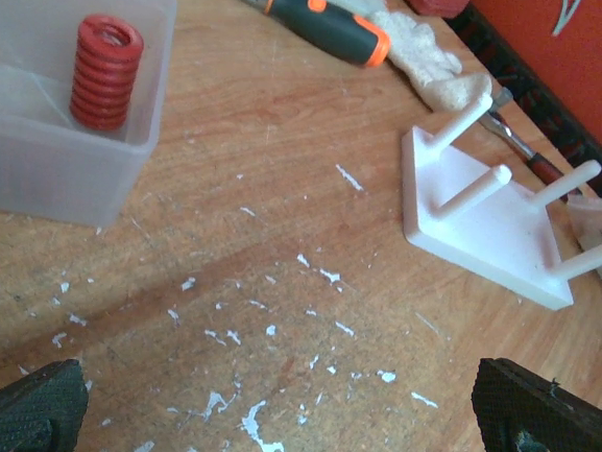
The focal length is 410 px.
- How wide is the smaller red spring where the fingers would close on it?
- Approximately 31 millimetres.
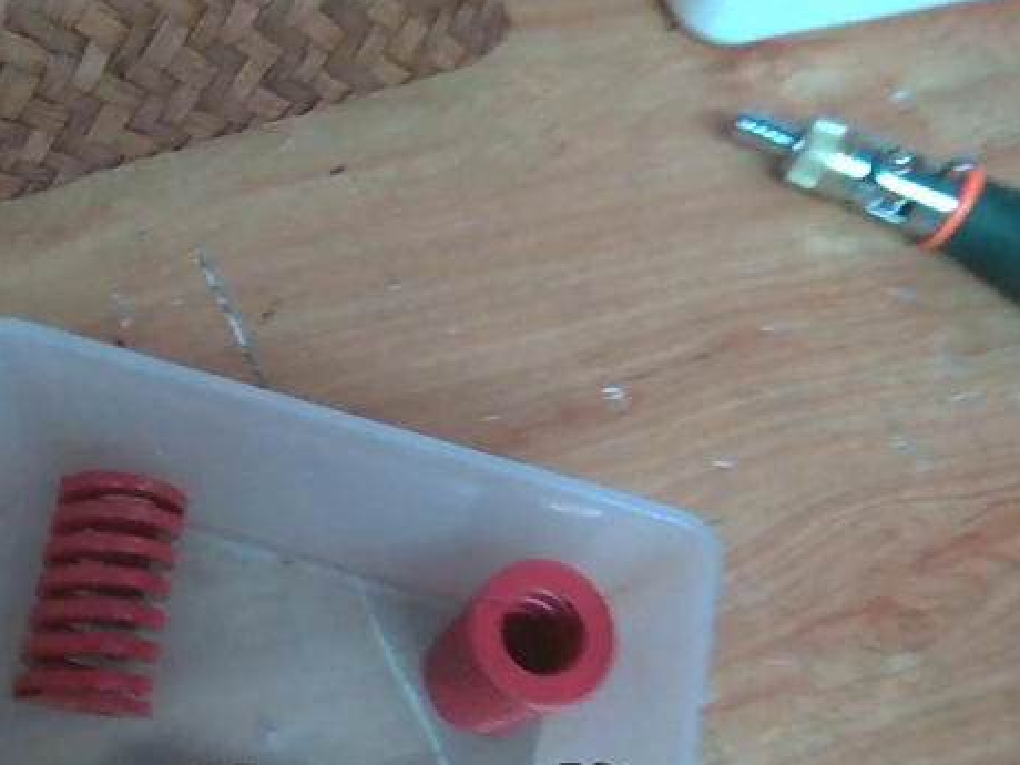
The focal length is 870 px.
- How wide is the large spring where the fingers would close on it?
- Approximately 29 millimetres.
